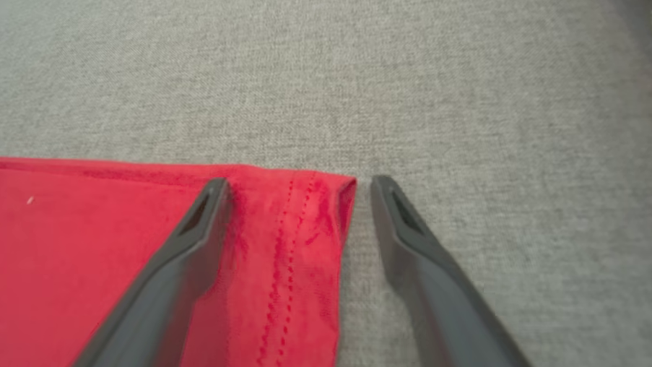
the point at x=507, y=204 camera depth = 4 inches
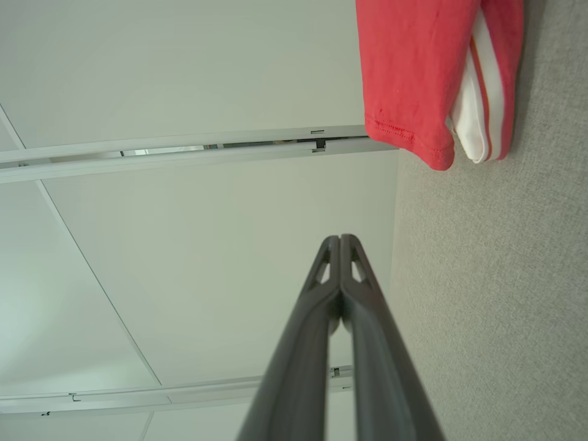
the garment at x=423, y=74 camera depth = 7 inches
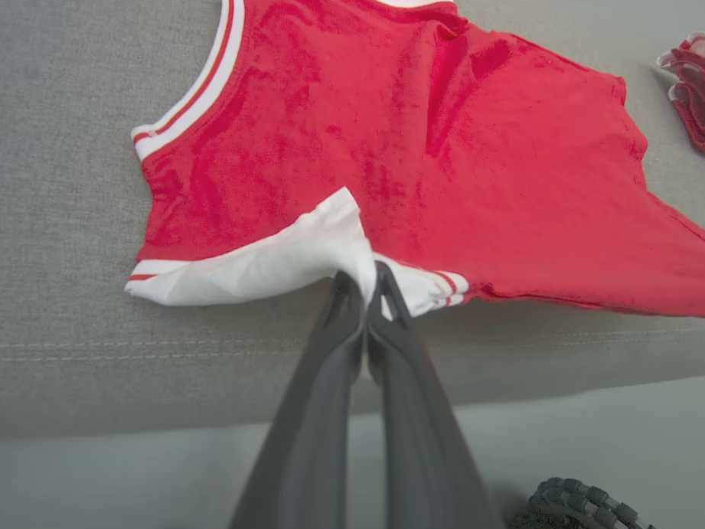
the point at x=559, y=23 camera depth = 17 inches
